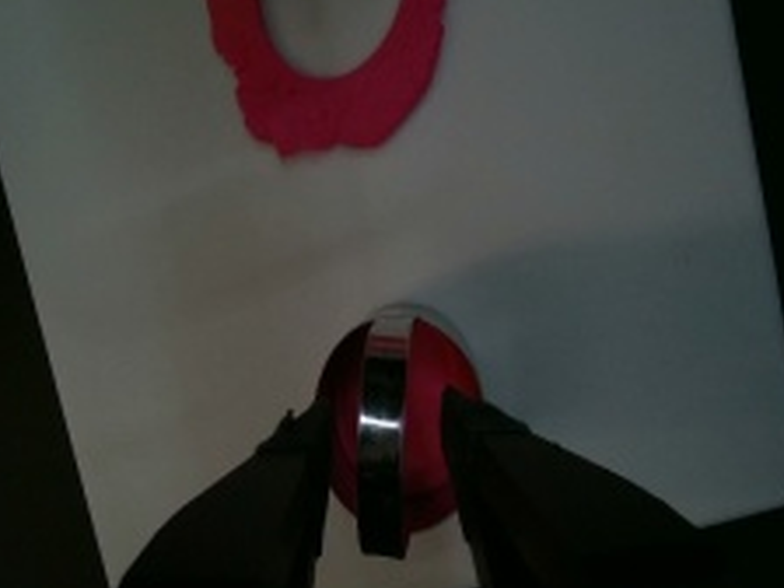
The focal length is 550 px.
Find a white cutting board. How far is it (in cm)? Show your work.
Position in the image: (572, 187)
Edges: (22, 247), (754, 177)
Size in pixels = √((754 - 22)² + (247 - 177)²) = 735 px
Physical size ≈ 27.1 cm
Distance from the camera = focal length × physical size / size in pixels = 550 × 27.1 / 735 = 20.3 cm
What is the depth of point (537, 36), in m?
0.182
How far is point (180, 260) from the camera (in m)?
0.213
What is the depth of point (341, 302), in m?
0.204
